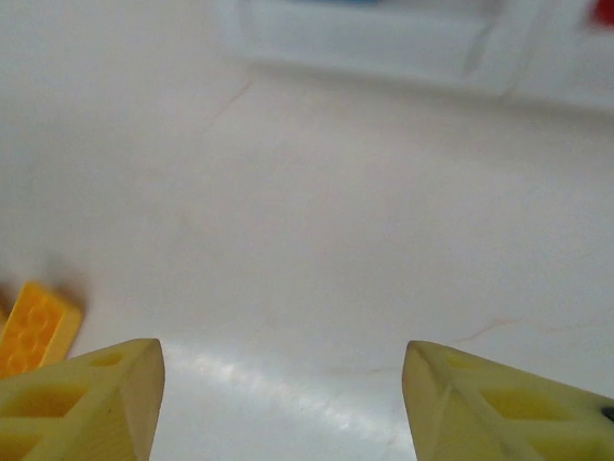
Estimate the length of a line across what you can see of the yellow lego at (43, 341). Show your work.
Actual size ≈ 3.8 cm
Edges: (6, 325), (68, 352)
Apparent size = sqrt((68 - 6)^2 + (352 - 325)^2) = 68 px
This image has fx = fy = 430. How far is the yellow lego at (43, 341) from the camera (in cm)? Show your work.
Depth = focal length * actual size / apparent size = 430 * 3.8 / 68 = 24.0 cm
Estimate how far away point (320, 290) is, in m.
0.211
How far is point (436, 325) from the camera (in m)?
0.196
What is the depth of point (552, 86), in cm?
14.6
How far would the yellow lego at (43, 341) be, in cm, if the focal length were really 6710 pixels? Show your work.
Depth = focal length * actual size / apparent size = 6710 * 3.8 / 68 = 375.0 cm
